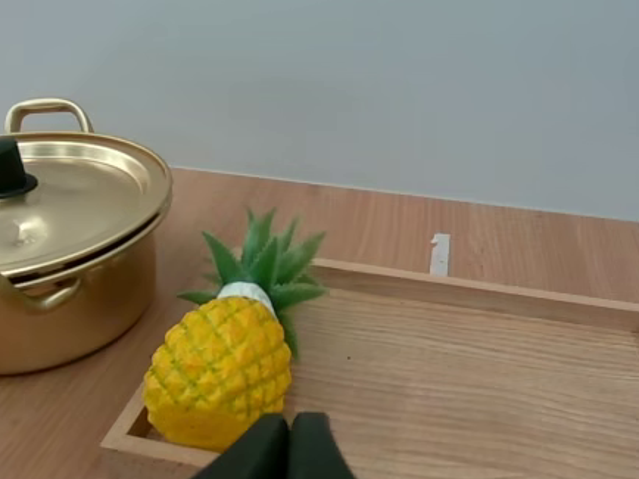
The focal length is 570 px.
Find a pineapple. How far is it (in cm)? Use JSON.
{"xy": [221, 369], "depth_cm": 21.9}
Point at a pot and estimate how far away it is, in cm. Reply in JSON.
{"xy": [21, 263], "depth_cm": 25.1}
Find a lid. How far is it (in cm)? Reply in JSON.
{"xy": [83, 189], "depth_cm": 31.3}
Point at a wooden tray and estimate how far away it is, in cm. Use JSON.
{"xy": [527, 428], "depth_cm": 27.2}
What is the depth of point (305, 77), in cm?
44.2
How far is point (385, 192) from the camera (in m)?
0.486
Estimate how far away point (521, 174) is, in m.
0.457
